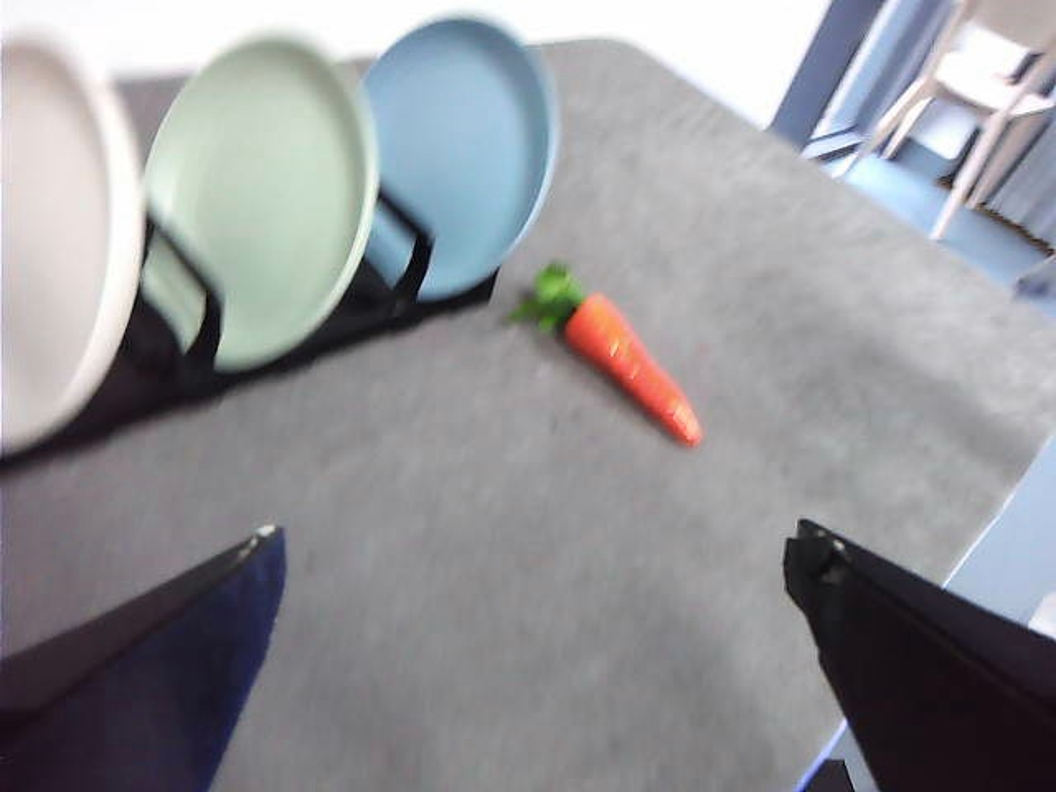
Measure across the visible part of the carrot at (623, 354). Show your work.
Real span: about 14.5 cm
Opposite edges: (535, 290), (686, 400)
Apparent span = sqrt((686 - 535)^2 + (400 - 290)^2) = 187 px
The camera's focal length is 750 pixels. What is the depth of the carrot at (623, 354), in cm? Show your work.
Distance = focal length * real span / apparent span = 750 * 14.5 / 187 = 58.2 cm
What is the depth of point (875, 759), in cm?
10.8
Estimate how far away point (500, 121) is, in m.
0.55
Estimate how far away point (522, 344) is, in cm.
57.7
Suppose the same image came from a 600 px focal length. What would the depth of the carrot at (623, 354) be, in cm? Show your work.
Distance = focal length * real span / apparent span = 600 * 14.5 / 187 = 46.5 cm
